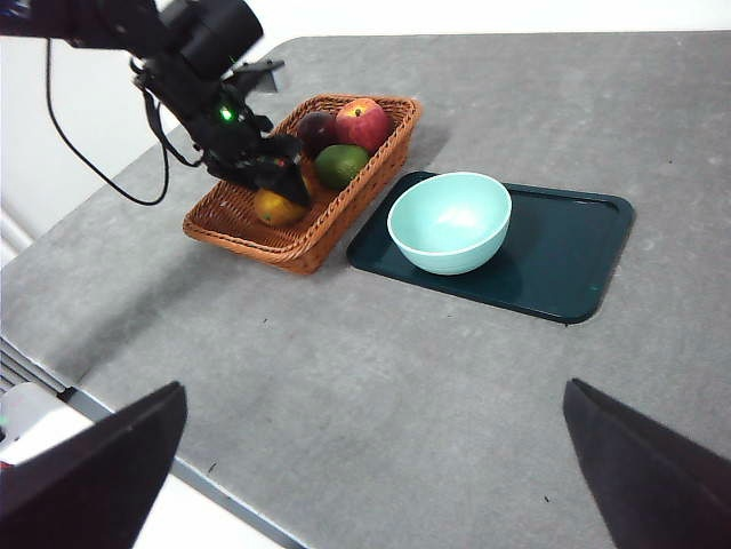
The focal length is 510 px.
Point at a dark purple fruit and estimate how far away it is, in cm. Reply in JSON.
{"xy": [315, 128], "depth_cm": 66.5}
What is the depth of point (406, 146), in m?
0.657
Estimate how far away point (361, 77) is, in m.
0.872
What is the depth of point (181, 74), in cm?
47.0
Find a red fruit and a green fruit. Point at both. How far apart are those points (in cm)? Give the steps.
Red fruit: at (363, 125), depth ≈ 62.6 cm
Green fruit: at (338, 162), depth ≈ 61.2 cm
Gap in the image plane ≈ 5.7 cm
Depth gap = 62.6 − 61.2 = 1.4 cm
Total distance = √(gap in the image plane² + depth gap²) = √(5.7² + 1.4²) = 5.9 cm
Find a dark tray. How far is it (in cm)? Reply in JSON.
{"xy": [552, 268], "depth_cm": 48.7}
